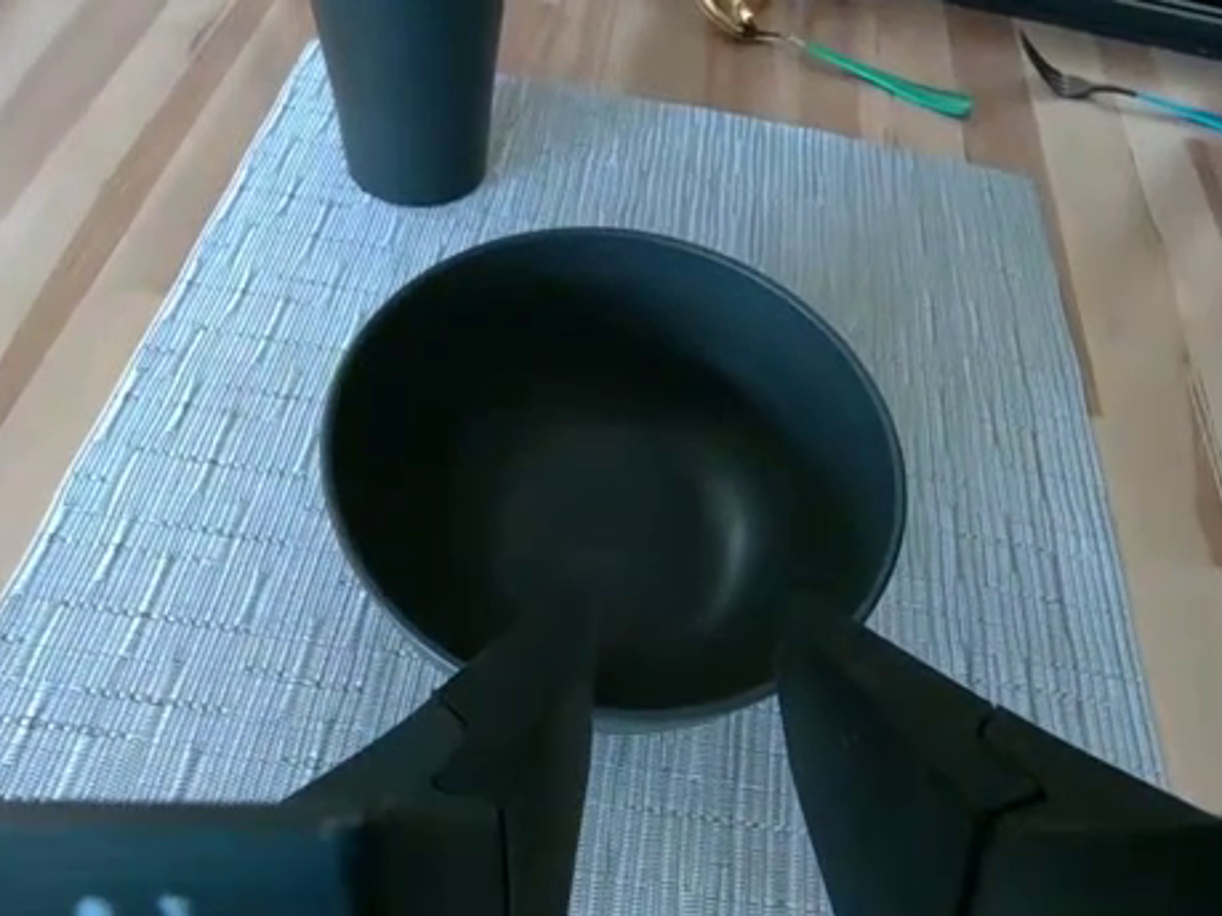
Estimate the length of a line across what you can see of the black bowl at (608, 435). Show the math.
Physical size ≈ 15.2 cm
Edges: (341, 362), (885, 580)
Apparent size = √((885 − 341)² + (580 − 362)²) = 586 px
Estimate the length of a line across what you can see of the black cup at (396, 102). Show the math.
Physical size ≈ 6.0 cm
Edges: (336, 102), (491, 102)
Apparent size = 491 − 336 = 155 px
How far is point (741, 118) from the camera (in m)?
0.435
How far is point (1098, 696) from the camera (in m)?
0.294
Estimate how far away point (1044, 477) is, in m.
0.340
